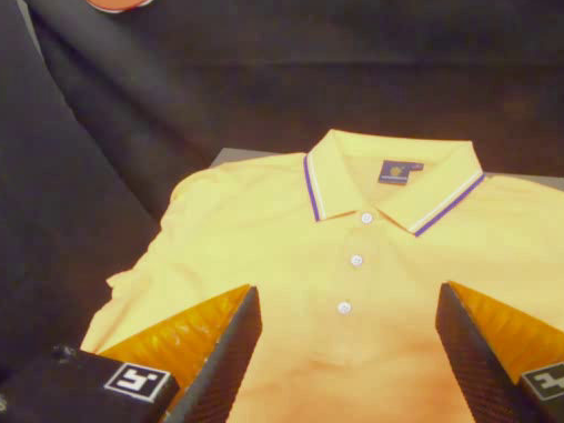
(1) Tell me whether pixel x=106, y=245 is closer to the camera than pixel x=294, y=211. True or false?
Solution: False
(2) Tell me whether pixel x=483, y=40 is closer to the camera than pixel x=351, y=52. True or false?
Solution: True
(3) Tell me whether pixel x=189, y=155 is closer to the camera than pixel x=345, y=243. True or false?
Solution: False
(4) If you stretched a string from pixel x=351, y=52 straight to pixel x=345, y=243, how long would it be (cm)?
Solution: 49.2
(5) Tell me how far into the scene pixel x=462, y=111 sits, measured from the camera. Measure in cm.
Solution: 61.7
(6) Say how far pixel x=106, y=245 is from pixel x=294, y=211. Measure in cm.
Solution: 93.3
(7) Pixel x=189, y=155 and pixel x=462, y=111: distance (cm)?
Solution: 73.6
